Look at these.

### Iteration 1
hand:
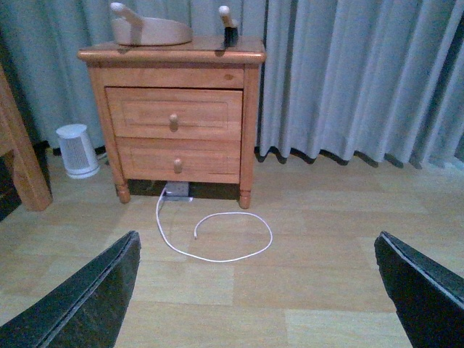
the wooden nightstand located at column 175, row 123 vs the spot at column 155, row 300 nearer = spot at column 155, row 300
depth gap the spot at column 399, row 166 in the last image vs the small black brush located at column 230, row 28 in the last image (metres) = 0.344

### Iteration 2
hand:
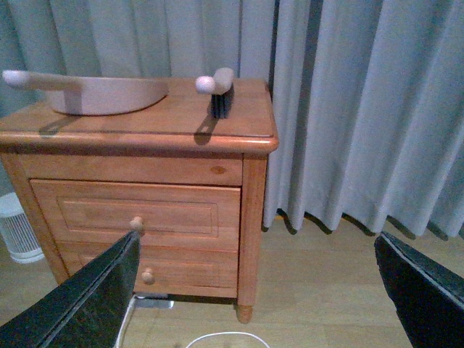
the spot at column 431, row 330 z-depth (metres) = 0.076
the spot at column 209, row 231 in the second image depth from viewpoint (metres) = 0.535

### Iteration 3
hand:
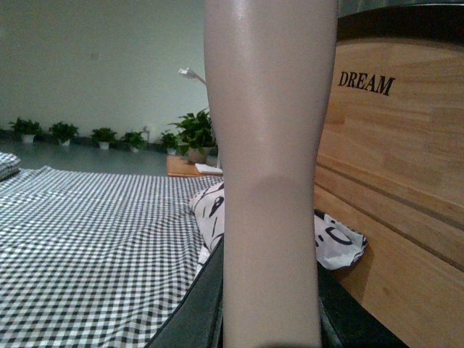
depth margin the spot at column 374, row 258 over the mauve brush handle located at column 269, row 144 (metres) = 0.535
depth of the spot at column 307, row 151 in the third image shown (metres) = 0.075
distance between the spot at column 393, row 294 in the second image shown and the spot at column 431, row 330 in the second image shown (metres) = 0.015
